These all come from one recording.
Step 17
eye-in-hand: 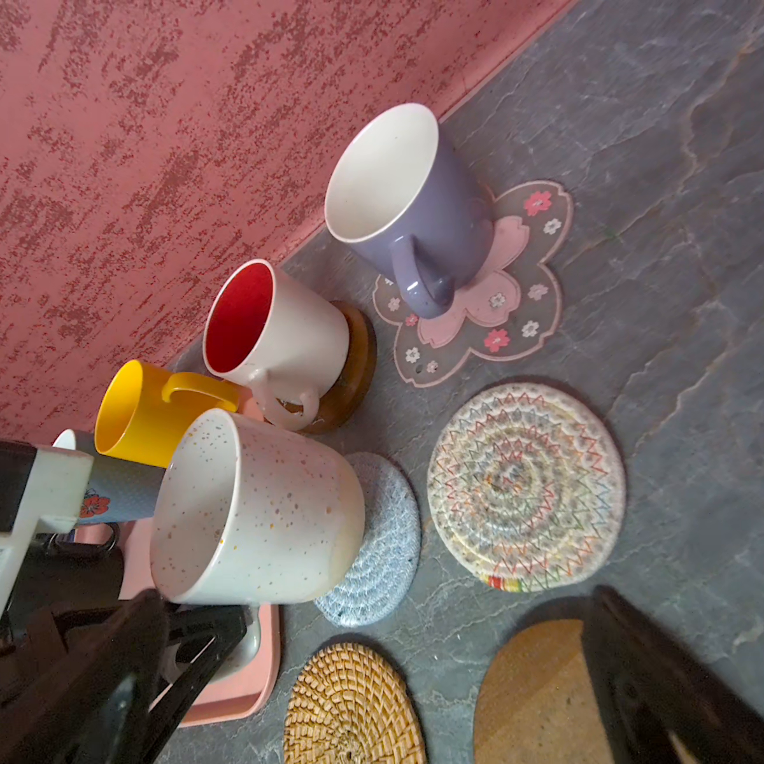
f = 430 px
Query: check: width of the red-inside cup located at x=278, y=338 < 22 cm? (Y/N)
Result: Y.
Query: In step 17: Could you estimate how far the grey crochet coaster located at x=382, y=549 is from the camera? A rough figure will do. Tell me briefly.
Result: Estimated at 27 cm.
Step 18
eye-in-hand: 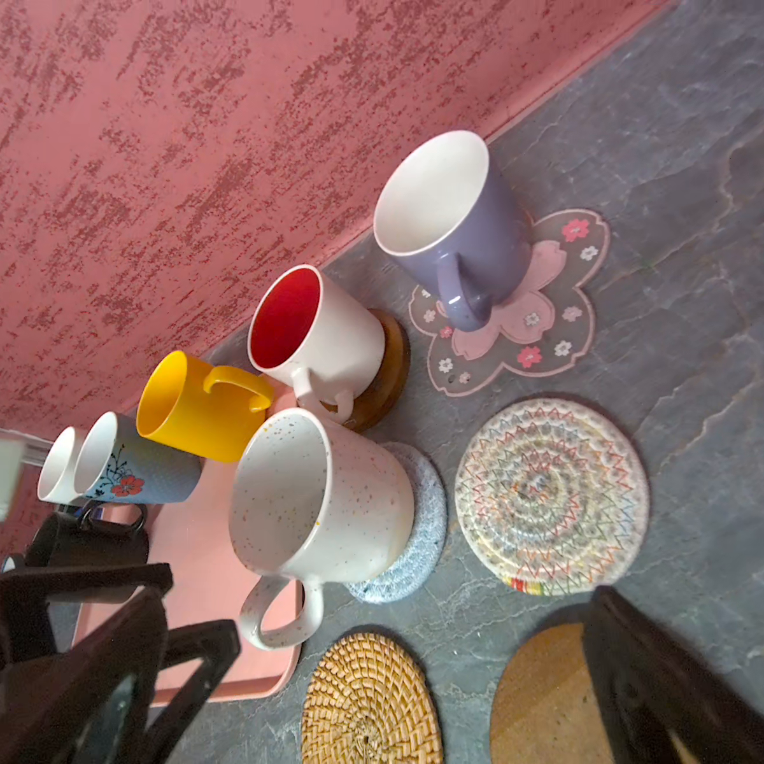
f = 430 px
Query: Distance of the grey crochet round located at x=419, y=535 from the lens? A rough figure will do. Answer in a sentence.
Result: The depth is 29 cm.
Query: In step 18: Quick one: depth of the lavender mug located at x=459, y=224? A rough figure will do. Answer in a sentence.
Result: The depth is 25 cm.
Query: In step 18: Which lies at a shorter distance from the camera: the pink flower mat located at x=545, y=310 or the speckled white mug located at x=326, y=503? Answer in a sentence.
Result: The speckled white mug is the nearer one.
